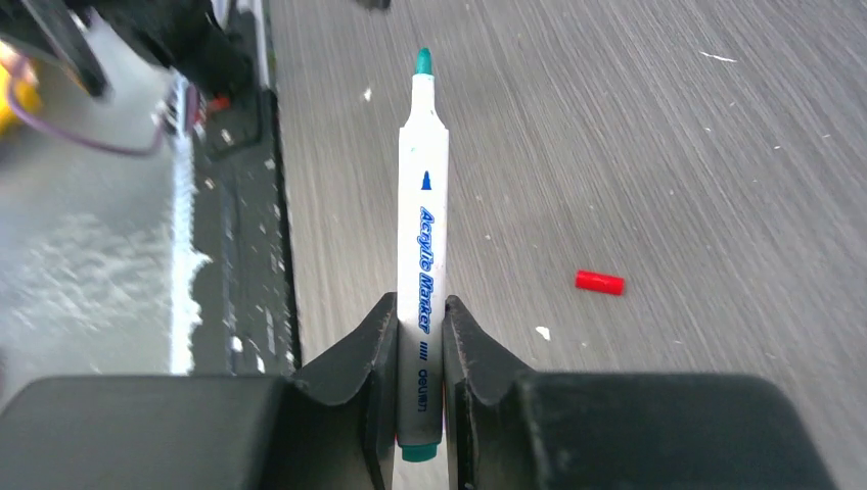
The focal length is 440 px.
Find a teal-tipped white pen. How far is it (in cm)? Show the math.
Position in the image: (422, 167)
Edges: (398, 254), (445, 255)
Size in the image = sqrt((445 - 398)**2 + (255 - 254)**2) = 47 px
Real size ~ 1.2 cm
Distance from the camera = focal length * real size / size in the image = 440 * 1.2 / 47 = 11.2 cm
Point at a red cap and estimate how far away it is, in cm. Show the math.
Position in the image: (591, 281)
Edges: (576, 278), (623, 287)
Size in the image = sqrt((623 - 576)**2 + (287 - 278)**2) = 48 px
Real size ~ 3.0 cm
Distance from the camera = focal length * real size / size in the image = 440 * 3.0 / 48 = 27.5 cm
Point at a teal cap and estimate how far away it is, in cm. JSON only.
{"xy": [416, 453], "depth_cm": 11.8}
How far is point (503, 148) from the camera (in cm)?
35.9
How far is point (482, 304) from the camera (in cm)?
32.4
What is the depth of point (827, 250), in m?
0.26
